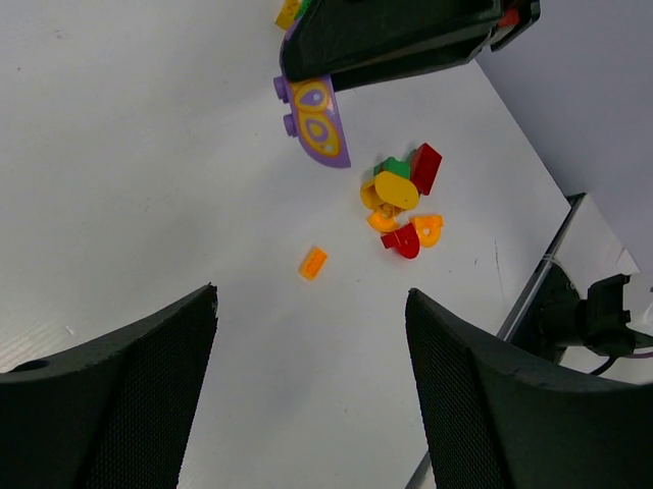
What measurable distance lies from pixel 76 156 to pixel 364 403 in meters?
0.359

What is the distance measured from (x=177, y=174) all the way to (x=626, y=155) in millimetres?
683

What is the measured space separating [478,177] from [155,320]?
0.566 m

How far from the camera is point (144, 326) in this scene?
0.336ft

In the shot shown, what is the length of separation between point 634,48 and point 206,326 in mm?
692

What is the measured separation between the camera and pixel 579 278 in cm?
64.7

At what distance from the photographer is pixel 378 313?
0.451 metres

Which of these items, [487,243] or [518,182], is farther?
[518,182]

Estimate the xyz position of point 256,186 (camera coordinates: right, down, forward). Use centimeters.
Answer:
(-7.0, -6.2, 41.1)

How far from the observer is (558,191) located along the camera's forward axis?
2.257ft

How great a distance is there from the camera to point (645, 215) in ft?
2.232

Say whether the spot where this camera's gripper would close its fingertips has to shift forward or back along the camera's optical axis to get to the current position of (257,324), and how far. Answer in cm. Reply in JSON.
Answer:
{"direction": "forward", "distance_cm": 23.2}

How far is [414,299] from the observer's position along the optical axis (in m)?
0.137

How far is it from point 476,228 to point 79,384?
1.837ft

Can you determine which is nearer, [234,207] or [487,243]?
[234,207]

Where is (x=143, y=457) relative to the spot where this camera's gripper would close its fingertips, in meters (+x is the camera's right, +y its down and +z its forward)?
(-0.036, 0.031, -0.058)

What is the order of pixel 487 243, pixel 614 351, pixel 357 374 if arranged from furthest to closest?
1. pixel 487 243
2. pixel 614 351
3. pixel 357 374

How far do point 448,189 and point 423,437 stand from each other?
31.8 centimetres

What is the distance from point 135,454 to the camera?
0.088 metres

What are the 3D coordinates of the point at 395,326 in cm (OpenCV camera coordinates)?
(8.1, 9.1, 45.8)

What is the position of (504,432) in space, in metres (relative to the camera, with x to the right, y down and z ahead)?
(0.030, 0.031, 0.066)

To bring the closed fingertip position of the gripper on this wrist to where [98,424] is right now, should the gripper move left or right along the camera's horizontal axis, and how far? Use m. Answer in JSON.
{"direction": "left", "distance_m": 0.036}

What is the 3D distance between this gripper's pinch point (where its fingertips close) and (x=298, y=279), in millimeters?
263

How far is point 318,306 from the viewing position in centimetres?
41.6

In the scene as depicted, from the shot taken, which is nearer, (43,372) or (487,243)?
(43,372)

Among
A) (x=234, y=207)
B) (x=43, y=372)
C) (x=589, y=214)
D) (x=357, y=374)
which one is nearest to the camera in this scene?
(x=43, y=372)

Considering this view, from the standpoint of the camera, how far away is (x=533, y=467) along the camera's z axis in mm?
62
